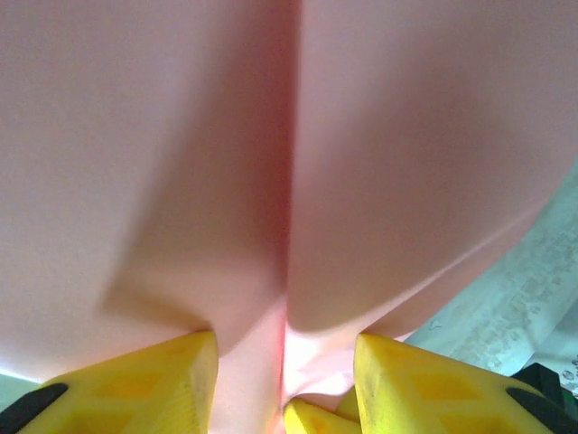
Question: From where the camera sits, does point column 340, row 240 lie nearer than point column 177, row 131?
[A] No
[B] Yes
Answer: A

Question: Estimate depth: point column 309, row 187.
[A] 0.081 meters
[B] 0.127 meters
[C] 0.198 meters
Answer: A

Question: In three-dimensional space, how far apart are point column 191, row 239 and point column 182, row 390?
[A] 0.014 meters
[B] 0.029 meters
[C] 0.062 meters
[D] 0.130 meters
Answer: B

